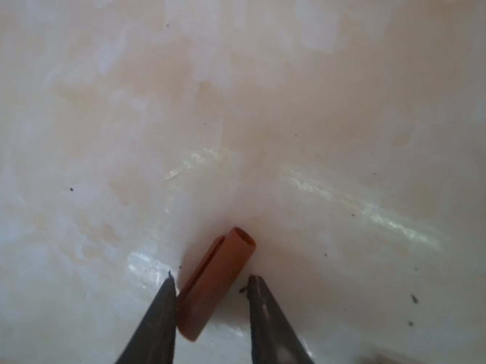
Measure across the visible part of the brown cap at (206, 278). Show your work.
Actual span ≈ 1.5 cm
Edges: (194, 271), (227, 292)
Span in pixels = √((227 - 194)² + (292 - 271)²) = 39 px
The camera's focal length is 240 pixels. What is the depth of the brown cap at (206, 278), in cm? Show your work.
Distance from the camera = focal length · actual span / span in pixels = 240 · 1.5 / 39 = 9.2 cm
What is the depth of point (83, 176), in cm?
10.8
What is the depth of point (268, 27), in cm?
9.3
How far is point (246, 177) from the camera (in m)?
0.097
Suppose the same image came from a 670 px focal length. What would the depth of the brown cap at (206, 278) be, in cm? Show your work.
Distance from the camera = focal length · actual span / span in pixels = 670 · 1.5 / 39 = 25.8 cm
